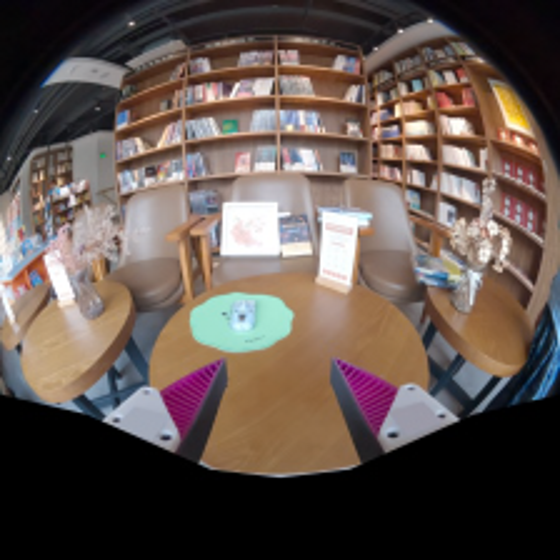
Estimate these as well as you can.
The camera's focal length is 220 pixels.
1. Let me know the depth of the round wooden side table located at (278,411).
0.308 meters.
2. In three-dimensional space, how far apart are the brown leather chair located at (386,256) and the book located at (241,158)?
1.695 meters.
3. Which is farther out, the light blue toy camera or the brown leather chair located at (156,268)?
The brown leather chair.
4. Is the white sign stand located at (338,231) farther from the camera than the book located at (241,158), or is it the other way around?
The book.
